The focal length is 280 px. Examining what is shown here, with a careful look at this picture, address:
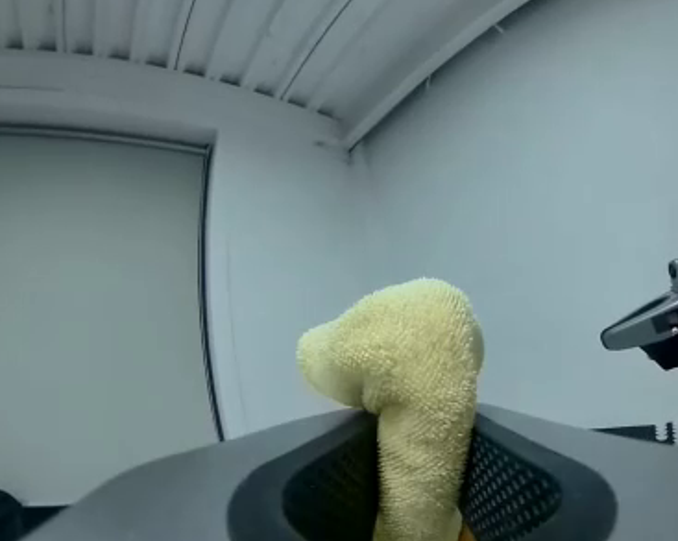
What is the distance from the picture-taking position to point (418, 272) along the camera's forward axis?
5.490 feet

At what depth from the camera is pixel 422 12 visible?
1.193 m

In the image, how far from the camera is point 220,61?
152.6 centimetres

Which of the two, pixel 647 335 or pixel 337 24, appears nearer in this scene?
pixel 647 335

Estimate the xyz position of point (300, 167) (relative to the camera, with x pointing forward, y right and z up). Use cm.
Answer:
(195.9, -29.4, 73.0)

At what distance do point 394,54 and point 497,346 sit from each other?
188.9cm

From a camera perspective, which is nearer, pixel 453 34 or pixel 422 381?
pixel 422 381

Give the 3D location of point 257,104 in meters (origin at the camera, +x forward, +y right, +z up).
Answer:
(1.812, -0.613, 1.139)

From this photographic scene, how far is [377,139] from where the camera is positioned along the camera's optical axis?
6.624ft

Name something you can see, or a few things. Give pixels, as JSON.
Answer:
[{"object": "cloth", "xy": [409, 408]}]

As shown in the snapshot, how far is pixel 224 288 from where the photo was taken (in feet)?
4.960

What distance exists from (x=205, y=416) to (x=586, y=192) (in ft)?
7.072

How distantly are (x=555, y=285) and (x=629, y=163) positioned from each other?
62.8cm

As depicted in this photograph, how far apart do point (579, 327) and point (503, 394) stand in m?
0.526

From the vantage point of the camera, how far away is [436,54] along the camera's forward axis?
1.293m

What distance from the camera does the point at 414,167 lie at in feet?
5.571

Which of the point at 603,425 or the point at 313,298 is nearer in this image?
the point at 603,425

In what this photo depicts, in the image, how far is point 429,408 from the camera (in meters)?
0.079
